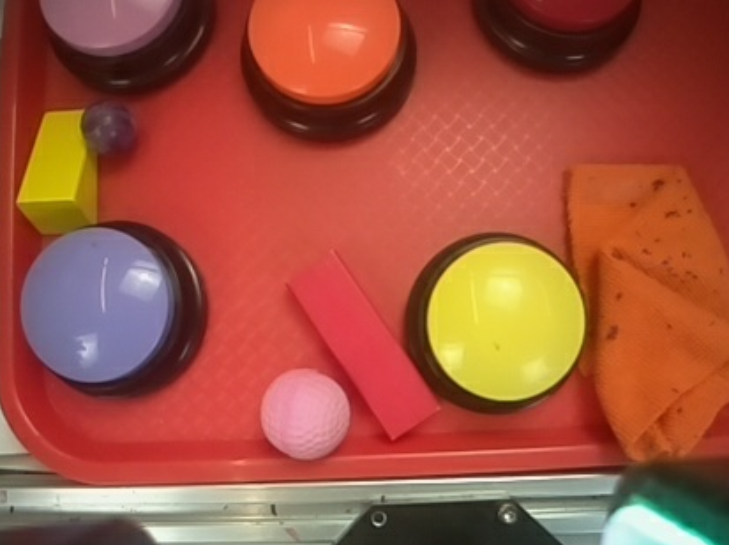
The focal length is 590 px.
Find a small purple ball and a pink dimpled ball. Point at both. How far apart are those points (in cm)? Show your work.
Small purple ball: pixel (108, 129), depth ≈ 27.6 cm
Pink dimpled ball: pixel (302, 411), depth ≈ 25.7 cm
Gap in the image plane ≈ 16.7 cm
Depth gap = 27.6 - 25.7 = 1.9 cm
Distance = √(gap in the image plane² + depth gap²) = √(16.7² + 1.9²) = 16.8 cm
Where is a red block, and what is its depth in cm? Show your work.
Pixel: (364, 344)
Edge pixels: (311, 267), (416, 425)
Size in pixels = √((416 - 311)² + (425 - 267)²) = 190 px
True size ≈ 9.1 cm
Depth = focal length × true size / size in pixels = 590 × 9.1 / 190 = 28.3 cm
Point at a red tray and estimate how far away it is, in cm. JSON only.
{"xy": [232, 445], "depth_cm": 28.4}
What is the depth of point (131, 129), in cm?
28.3
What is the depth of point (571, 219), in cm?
28.7
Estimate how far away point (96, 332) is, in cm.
25.5
